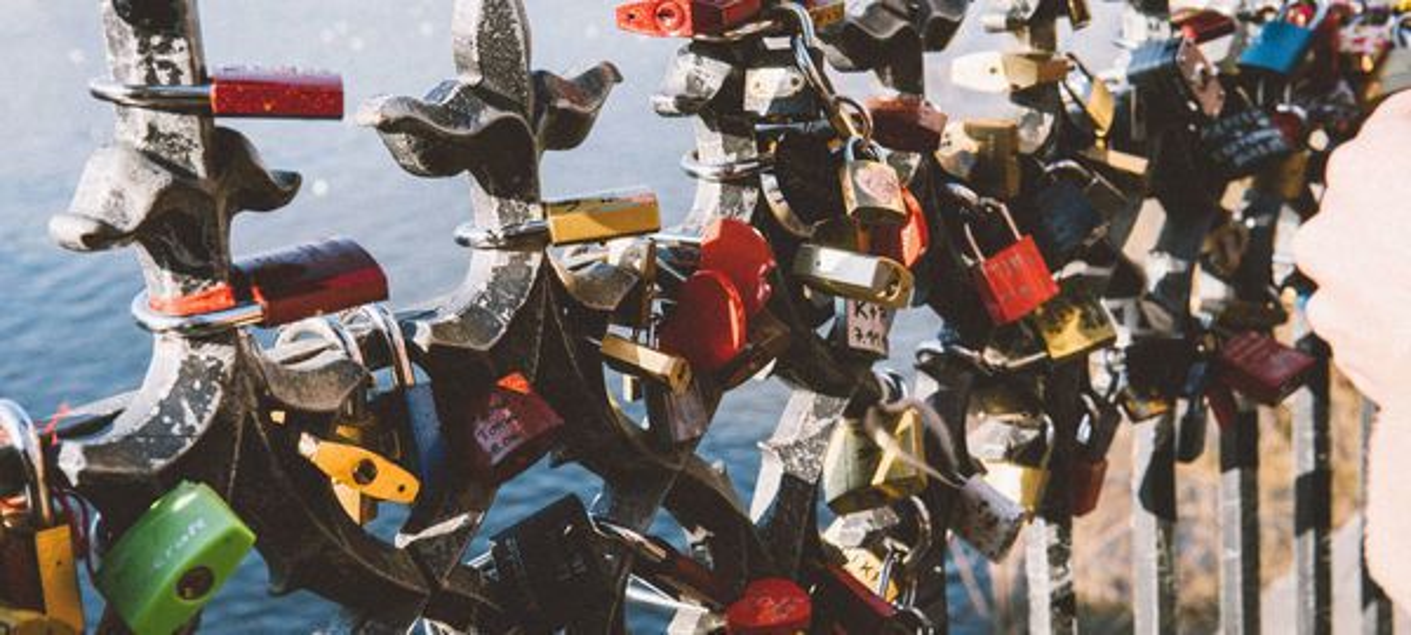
Query: Find the difference in distance from the camera, the brass padlock at <854, 276> versus the red padlock at <309, 281>. Report lengths in millimeters. Number only.
Result: 151
Query: Find the difference in distance from the camera, the spot at pixel <1042, 198> versus the padlock at <238, 95>. Report lengths in millimeters. Number only.
Result: 324
Query: Find the difference in distance from the camera, the red heart lock at <706, 323> versus the spot at pixel <1393, 234>. Report lengths in millimeters. Number only.
Result: 158
Query: Depth estimate for the padlock shackle at <325, 335>, please. Report lengths in millimeters. Number only.
Result: 591
Query: Straight-line distance, the padlock shackle at <325, 335> to the spot at pixel <50, 495> (millimeters)? Number only.
Result: 98
